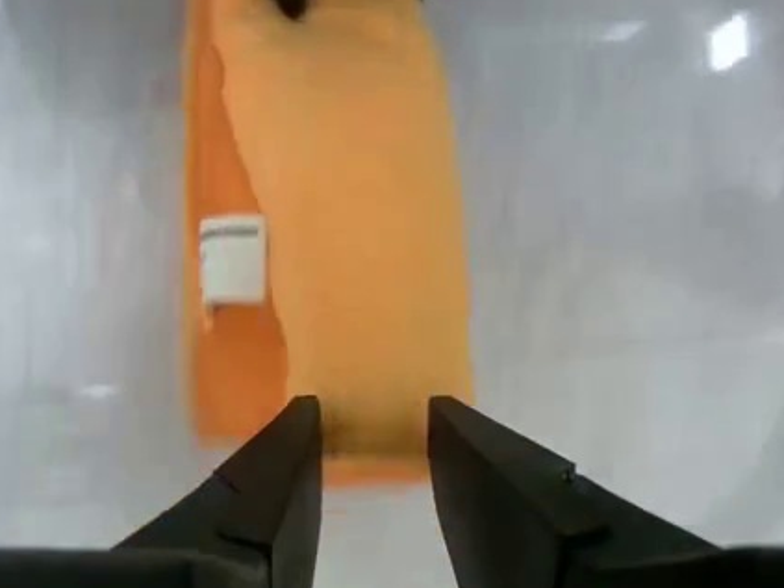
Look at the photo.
gripper axis vs the small white label: inside 2 cm?
=> no
What forward distance along the approach axis separates the fingertips from the small white label? In centimeters, please. Just the number.
=> 3.6
